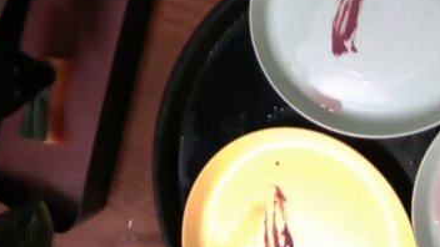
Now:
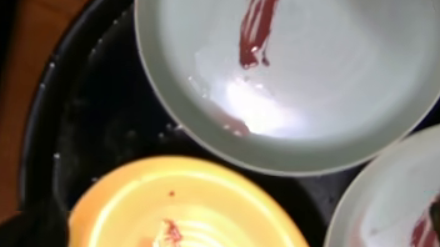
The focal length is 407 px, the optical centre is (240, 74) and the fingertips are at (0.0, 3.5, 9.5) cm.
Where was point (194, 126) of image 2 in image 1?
[297, 103]
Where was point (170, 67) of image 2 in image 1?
[276, 60]
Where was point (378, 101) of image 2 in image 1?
out of view
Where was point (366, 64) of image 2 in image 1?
out of view
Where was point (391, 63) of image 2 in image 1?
out of view
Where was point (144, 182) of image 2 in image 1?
[254, 154]
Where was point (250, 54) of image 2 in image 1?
[341, 44]
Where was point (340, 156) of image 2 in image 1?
[422, 120]
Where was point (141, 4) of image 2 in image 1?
[254, 12]
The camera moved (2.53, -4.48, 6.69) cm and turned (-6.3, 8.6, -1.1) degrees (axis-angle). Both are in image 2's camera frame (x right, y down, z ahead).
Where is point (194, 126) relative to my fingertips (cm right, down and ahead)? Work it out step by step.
In image 1: (297, 103)
Lens distortion: small
Without the rotation = (297, 103) rotated by (6.3, -8.6, 1.1) degrees = (235, 59)
Parallax in y = 59 − 126 = -67 px
Pixels from centre = 59 − 74 = -15 px
Depth = (focal length × move down − pixels from centre × move ahead) ÷ parallax = (407 × (-4.48) − (-15) × 6.69) ÷ (-67) = (-1823.36 − (-100.35)) ÷ (-67) = -1723.01 ÷ (-67) = 25.7 cm
Right of the camera = (x − centre x) × depth ÷ focal length = (194 − 240) × 25.7 ÷ 407 = -2.9 cm
Down from the camera = (y − centre y) × depth ÷ focal length = (126 − 74) × 25.7 ÷ 407 = 3.3 cm
Offset = (right, down, depth) − fingertips = (-2.9, 3.3, 25.7) − (0.0, 3.5, 9.5) = (-2.9, -0.2, 16.2) cm
Is that point where the fingertips would close? no
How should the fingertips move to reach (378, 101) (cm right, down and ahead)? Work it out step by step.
In image 1: out of view, so can't triangulate
Estimated depth ≈ 23.2 cm
Right of the camera = (x − centre x) × depth ÷ focal length = (378 − 240) × 23.2 ÷ 407 = 7.9 cm
Down from the camera = (y − centre y) × depth ÷ focal length = (101 − 74) × 23.2 ÷ 407 = 1.5 cm
Offset = (right, down, depth) − fingertips = (7.9, 1.5, 23.2) − (0.0, 3.5, 9.5) = (7.9, -2.0, 13.7) cm
Is that point where the fingertips would close? no
